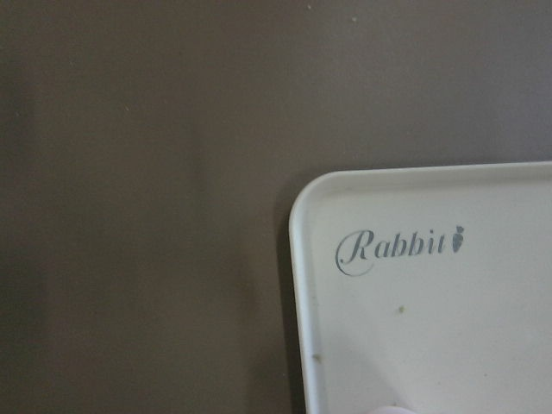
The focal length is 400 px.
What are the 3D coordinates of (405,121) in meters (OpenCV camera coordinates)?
(0.087, -0.060, 0.271)

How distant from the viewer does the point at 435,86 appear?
27.7 centimetres

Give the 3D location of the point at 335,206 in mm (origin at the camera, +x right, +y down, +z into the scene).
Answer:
(38, -2, 253)

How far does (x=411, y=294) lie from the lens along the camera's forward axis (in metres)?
0.253

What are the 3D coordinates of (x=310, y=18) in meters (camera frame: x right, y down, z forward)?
(0.023, -0.129, 0.271)

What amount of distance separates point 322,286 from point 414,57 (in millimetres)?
170

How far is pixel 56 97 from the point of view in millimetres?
242

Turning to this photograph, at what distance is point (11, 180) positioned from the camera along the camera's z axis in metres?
0.232

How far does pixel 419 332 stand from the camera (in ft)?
0.823

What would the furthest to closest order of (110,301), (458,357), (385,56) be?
1. (385,56)
2. (458,357)
3. (110,301)

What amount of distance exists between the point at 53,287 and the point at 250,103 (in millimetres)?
160

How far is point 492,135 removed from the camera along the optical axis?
0.913 ft

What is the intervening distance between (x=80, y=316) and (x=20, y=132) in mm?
114

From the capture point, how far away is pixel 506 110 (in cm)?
28.2

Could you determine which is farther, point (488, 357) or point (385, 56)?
point (385, 56)

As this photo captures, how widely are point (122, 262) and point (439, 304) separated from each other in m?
0.196

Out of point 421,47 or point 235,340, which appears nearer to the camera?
point 235,340

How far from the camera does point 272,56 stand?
264mm

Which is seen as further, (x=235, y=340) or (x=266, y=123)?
(x=266, y=123)

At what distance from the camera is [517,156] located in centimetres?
27.9

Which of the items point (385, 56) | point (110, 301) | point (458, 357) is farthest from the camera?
point (385, 56)

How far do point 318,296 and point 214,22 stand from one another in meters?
0.188
